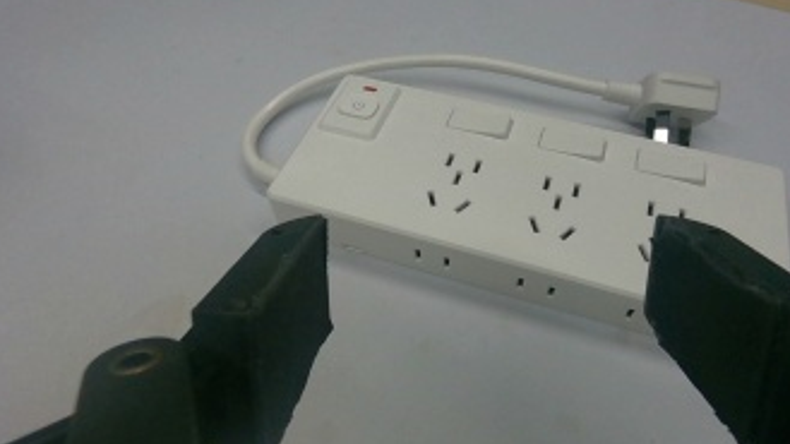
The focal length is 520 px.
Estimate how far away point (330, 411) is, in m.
0.19
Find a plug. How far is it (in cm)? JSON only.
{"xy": [675, 104], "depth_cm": 24.6}
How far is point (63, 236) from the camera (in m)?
0.24
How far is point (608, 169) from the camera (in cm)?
22.9
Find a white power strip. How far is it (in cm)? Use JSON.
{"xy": [507, 200], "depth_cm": 21.9}
